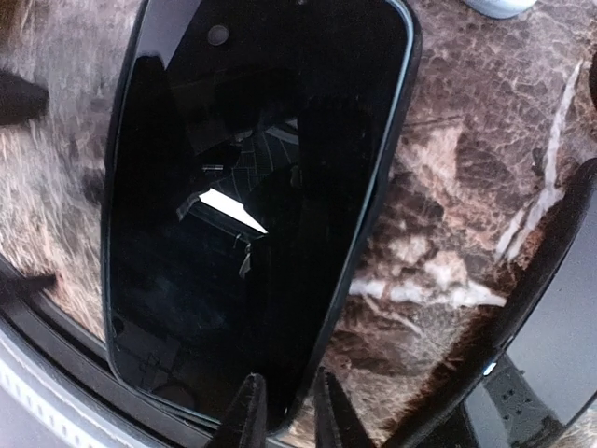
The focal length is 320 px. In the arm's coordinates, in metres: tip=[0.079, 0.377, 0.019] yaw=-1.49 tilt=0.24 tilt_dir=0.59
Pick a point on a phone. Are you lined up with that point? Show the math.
Phone: pixel (259, 111)
Where the gripper would land: (291, 385)
Error right in the picture ≈ -0.006 m
Error up in the picture ≈ 0.082 m
Picture right, in the arm's axes = (cos(yaw), sin(yaw)) = (cos(-1.49), sin(-1.49)) = (0.081, -0.997)
Picture up, in the arm's axes = (-sin(yaw), cos(yaw)) = (0.997, 0.081)
Move = error right × picture right + error up × picture up = -0.006 × (0.081, -0.997) + 0.082 × (0.997, 0.081) = (0.081, 0.013) m
Goal = tip + move = (0.079, 0.377) + (0.081, 0.013) = (0.160, 0.390) m
Length of the move = √(0.081² + 0.013²) = 0.082 m
Lined up (within 0.02 m)? 0.082 ≥ 0.02, so no
